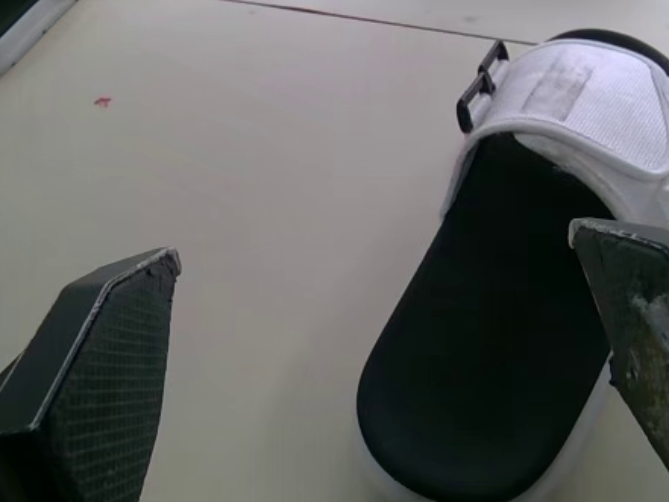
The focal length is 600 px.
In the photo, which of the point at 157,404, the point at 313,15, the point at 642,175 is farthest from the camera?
the point at 313,15

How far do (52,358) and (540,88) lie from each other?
0.596 feet

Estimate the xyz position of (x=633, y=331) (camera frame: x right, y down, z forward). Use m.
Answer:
(0.042, 0.011, 0.084)

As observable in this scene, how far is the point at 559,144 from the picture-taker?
188 mm

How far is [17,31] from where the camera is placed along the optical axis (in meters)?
0.440

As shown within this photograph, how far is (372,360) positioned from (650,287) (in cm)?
13.8

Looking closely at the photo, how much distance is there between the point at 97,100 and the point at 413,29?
217mm

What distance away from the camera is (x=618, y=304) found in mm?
88

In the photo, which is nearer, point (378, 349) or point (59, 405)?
point (59, 405)

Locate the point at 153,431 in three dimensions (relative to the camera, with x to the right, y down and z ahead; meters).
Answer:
(-0.027, 0.026, 0.088)

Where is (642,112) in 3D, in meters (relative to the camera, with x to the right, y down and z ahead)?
(0.102, -0.046, 0.190)

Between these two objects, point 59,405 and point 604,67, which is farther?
point 604,67

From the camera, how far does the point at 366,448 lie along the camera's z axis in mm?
196

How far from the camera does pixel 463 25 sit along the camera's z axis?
37.0 cm

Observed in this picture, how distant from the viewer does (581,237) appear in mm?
101

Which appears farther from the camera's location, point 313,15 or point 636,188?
point 313,15

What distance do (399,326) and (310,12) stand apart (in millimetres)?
285

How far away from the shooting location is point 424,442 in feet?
0.622

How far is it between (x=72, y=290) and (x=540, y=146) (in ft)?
0.522

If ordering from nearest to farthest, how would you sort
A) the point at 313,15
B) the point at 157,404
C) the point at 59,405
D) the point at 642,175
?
the point at 59,405 < the point at 157,404 < the point at 642,175 < the point at 313,15

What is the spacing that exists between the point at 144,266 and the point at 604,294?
0.072m

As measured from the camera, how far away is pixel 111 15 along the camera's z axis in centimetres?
45.6

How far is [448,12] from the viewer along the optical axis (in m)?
0.381
